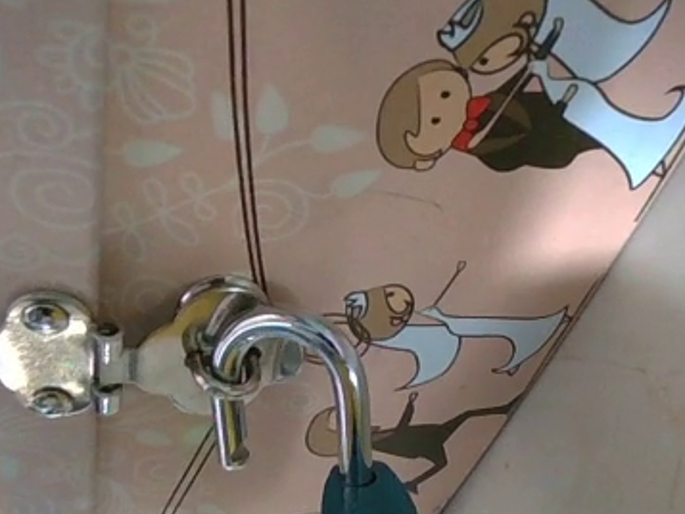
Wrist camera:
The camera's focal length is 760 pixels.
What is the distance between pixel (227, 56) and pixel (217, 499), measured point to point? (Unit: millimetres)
81 mm
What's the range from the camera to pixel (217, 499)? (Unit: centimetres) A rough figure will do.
13 cm
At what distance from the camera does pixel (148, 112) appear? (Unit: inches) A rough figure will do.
3 in
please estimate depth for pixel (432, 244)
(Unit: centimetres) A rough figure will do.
10 cm
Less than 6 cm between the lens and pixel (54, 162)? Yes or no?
no
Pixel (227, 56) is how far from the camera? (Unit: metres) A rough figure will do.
0.08 m
